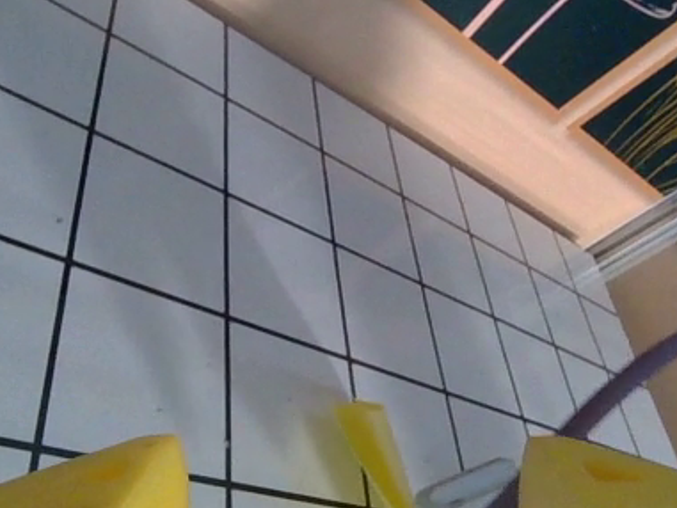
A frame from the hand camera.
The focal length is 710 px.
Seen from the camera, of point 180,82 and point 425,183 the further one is point 425,183.
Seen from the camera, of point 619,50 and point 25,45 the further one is point 619,50.
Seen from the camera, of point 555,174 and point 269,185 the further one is point 555,174.
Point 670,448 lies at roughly 78.5cm from the camera.
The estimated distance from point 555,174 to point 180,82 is 52.1cm.
